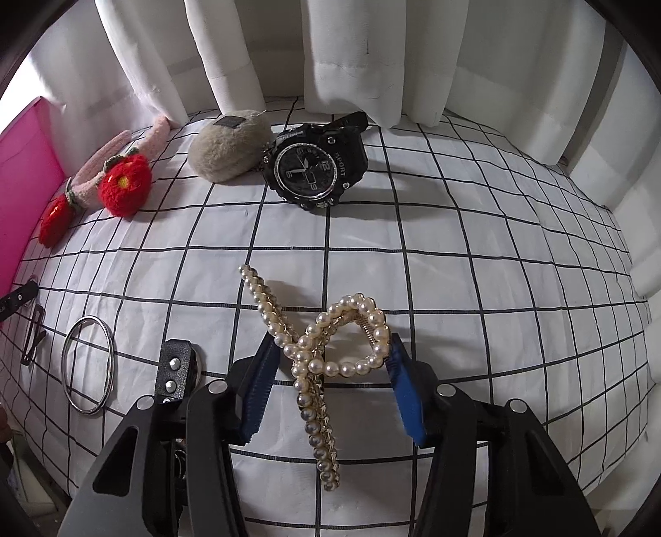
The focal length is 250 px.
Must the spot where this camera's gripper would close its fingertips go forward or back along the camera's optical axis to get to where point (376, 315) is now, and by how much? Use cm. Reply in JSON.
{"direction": "back", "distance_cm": 3.8}

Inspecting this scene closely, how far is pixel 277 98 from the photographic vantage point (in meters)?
0.261

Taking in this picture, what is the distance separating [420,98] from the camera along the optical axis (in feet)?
0.644

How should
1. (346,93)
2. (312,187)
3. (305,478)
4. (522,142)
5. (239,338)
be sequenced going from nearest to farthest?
(305,478) → (239,338) → (312,187) → (346,93) → (522,142)

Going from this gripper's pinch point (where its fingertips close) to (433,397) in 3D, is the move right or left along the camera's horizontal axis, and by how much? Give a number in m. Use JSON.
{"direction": "right", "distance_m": 0.032}

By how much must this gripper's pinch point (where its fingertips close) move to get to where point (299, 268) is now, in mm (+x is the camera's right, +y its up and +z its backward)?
(-19, 44, -16)

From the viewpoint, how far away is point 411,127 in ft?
0.733

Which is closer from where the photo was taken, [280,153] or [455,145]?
[280,153]

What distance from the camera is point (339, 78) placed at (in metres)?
0.167

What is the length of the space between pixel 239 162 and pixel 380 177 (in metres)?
0.108

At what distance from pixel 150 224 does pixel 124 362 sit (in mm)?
109

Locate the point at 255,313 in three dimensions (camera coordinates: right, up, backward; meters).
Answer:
(-0.041, -0.017, -0.132)

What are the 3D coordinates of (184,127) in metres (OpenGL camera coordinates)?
(-0.183, 0.193, -0.236)

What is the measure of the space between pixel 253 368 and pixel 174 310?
8.2 centimetres

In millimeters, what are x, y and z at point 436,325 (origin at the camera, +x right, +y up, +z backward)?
(58, -24, -130)

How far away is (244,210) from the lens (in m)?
0.167

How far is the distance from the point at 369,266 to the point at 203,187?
14.7 cm

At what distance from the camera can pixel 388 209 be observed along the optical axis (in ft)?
0.547

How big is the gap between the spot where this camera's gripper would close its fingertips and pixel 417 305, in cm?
5.3

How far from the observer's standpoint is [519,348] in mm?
121

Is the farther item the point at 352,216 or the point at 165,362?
the point at 352,216

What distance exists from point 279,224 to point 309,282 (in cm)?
4.7

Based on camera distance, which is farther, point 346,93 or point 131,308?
point 346,93

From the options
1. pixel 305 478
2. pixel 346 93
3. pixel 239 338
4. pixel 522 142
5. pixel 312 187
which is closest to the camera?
pixel 305 478

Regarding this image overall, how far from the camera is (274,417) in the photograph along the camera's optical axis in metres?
0.108

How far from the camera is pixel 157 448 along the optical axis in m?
0.048

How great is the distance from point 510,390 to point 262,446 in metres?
0.138
